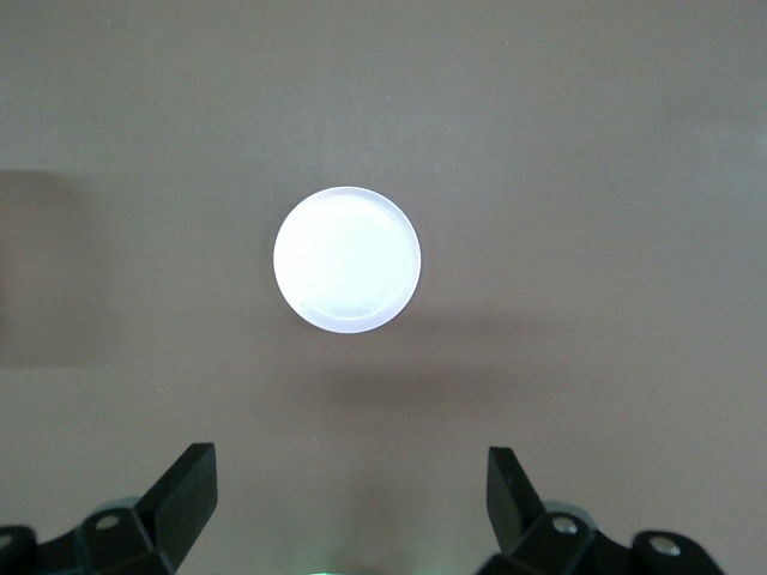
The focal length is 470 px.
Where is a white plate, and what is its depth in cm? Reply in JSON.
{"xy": [349, 259], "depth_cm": 59.5}
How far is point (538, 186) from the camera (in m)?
0.583
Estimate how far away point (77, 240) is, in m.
0.598
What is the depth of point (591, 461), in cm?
63.9
